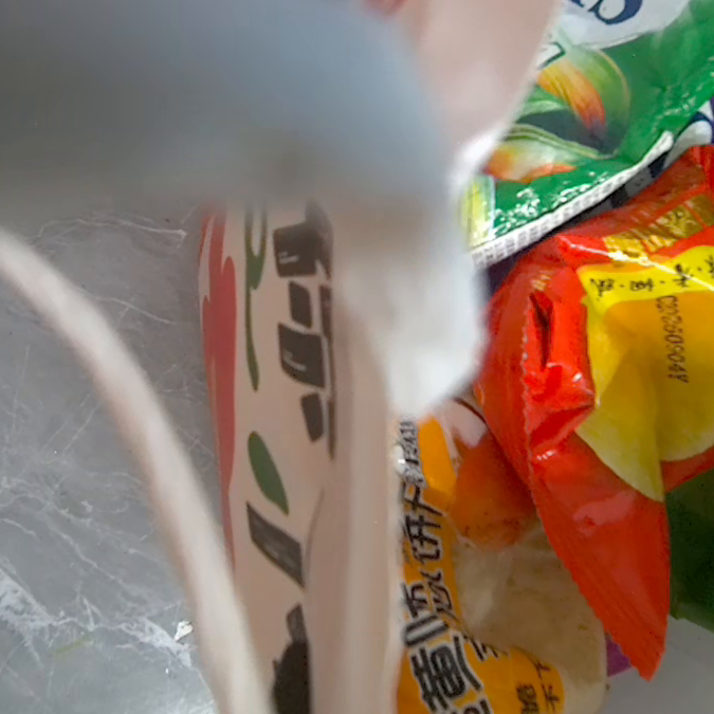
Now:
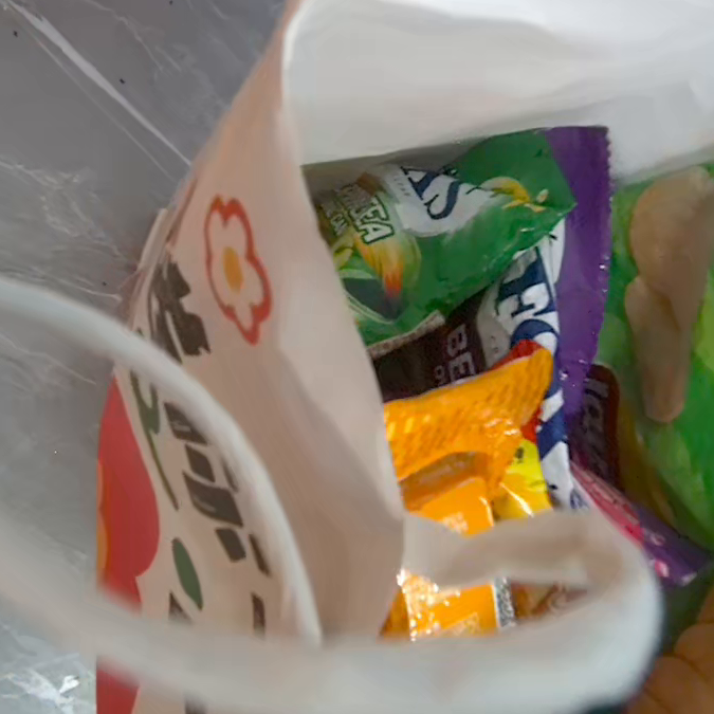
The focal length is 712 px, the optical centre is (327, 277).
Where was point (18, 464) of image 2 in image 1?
[104, 412]
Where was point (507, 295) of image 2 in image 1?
moved
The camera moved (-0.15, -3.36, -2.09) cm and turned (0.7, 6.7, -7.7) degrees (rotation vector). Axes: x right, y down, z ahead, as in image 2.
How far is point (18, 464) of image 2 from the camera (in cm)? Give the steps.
Match in image 1: (104, 412)
Lens distortion: small, but non-square pixels can throw off triangulation
Depth: about 30.2 cm
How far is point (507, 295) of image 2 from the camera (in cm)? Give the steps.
Match in image 1: it moved, so can't triangulate
Depth: about 21.2 cm
